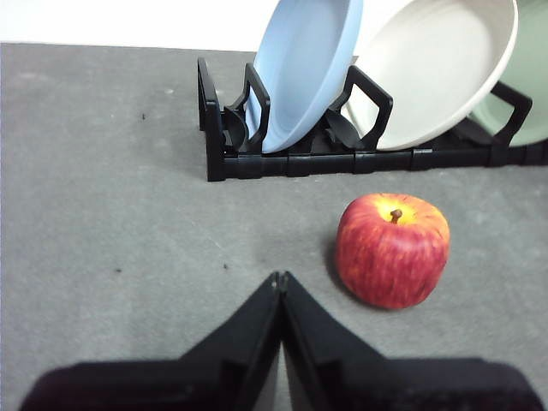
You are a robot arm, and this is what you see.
If the camera wanted to lean toward the pale green plate at (526, 74), which way would it lean, left or right?
right
Which side of centre would the pale green plate at (526, 74) appear on in a copy of this photo wrongly mirrored left-to-right twice, right or left?
right
